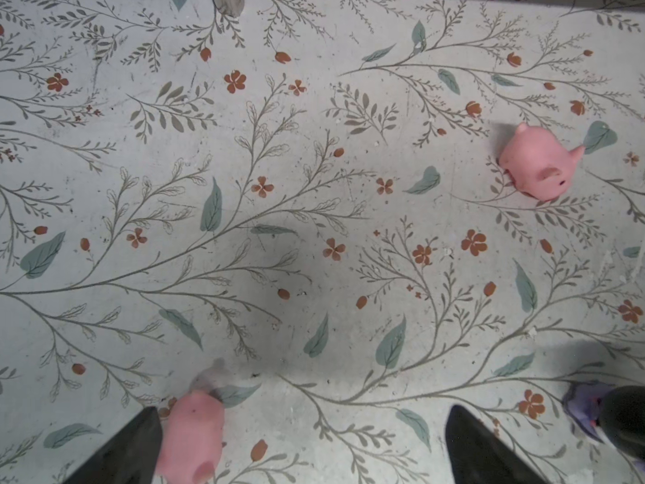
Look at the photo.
**How far off is the floral counter near (8, 214) from whoever took this picture?**
18.7 cm

**Estimate depth: the pink pig near (189, 441).**
14.7 cm

**Depth comparison between the spot at (404, 169) and the spot at (440, 4): which is farther?**
the spot at (440, 4)

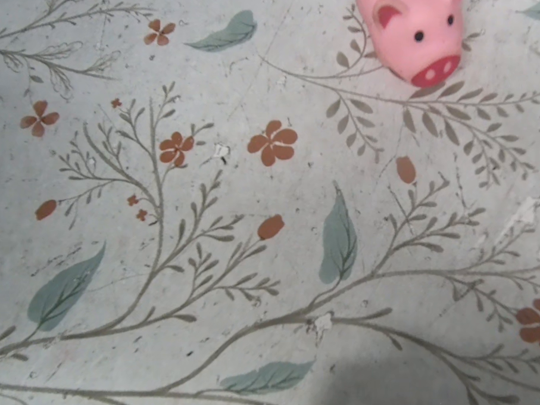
**How far off is the spot at (32, 396) from whoever took this picture?**
14.6 cm

**Estimate depth: the pink pig near (412, 8).**
12.0 cm

**Depth comparison between the spot at (345, 208) and the spot at (136, 150): which is farther?**
the spot at (136, 150)

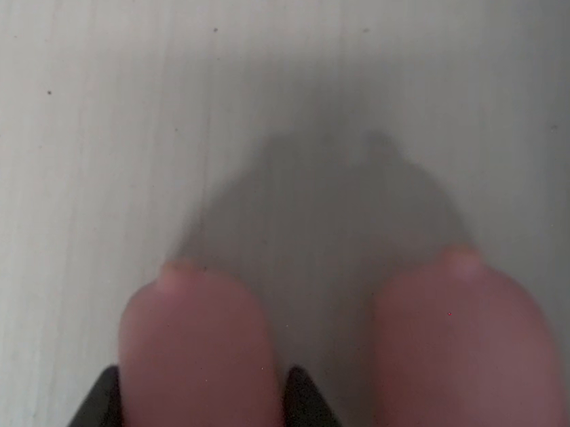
**How far off is the pig near (197, 411) from whoever took this picture?**
8.2 cm

**Estimate depth: the spot at (469, 171).**
10.9 cm

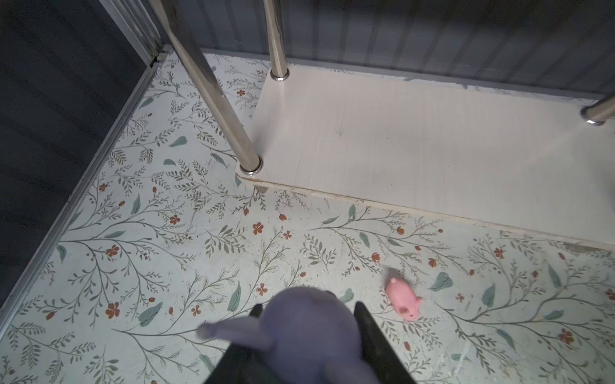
**How far off is the purple cartoon figurine near (309, 335) from whoever took this picture?**
6.8 cm

**Estimate depth: the spot at (141, 182).**
35.0 cm

